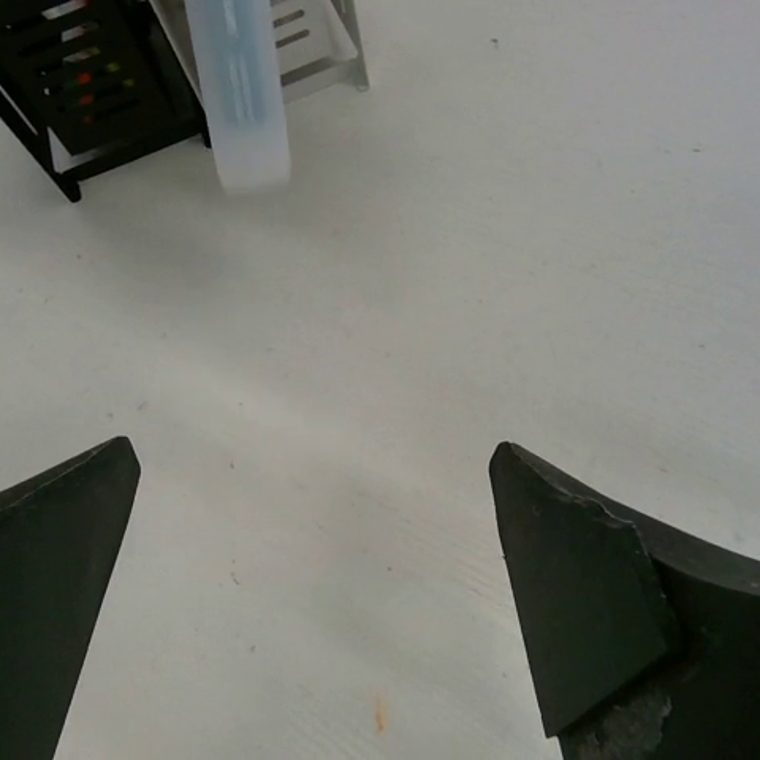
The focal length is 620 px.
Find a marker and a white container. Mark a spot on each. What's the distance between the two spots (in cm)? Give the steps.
Marker: at (238, 95), depth ≈ 17.9 cm
White container: at (312, 40), depth ≈ 38.7 cm
Gap across the image ≈ 13.5 cm
Depth gap = 38.7 − 17.9 = 20.8 cm
Distance = √(gap across the image² + depth gap²) = √(13.5² + 20.8²) = 24.8 cm
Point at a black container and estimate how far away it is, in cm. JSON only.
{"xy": [84, 79], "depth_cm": 36.5}
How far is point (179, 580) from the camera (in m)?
0.302
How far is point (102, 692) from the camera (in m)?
0.287
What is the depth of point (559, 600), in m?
0.107
